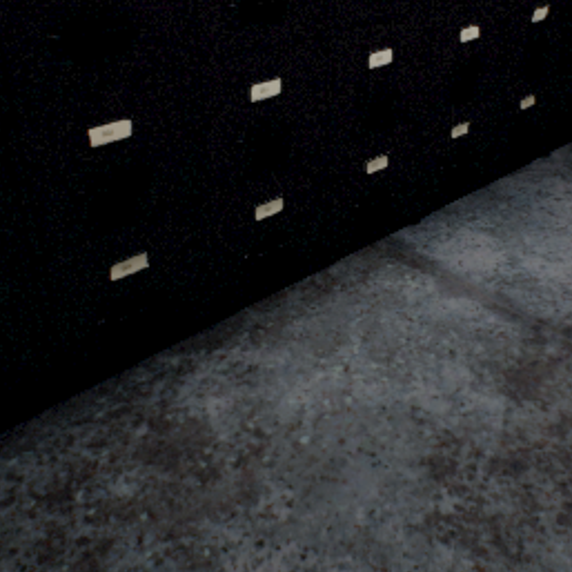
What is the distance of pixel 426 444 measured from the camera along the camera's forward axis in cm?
152

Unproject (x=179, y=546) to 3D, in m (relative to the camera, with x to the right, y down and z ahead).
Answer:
(-0.18, 0.45, 1.36)

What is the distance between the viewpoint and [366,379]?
168cm

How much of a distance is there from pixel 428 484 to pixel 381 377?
309 millimetres

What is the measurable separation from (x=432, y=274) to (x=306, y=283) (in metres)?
0.36

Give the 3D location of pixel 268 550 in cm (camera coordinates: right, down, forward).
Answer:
(-2, 45, 134)

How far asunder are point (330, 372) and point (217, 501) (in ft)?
1.36

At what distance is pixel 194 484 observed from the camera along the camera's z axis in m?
1.47

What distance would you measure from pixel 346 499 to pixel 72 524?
499 millimetres

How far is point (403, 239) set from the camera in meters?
2.19

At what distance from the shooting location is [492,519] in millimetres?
1364

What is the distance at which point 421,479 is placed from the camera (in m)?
1.45

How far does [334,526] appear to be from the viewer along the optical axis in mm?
1373

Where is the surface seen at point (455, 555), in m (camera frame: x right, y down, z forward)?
(0.31, 0.46, 1.31)

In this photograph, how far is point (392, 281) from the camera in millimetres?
2000

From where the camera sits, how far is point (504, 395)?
1.62m
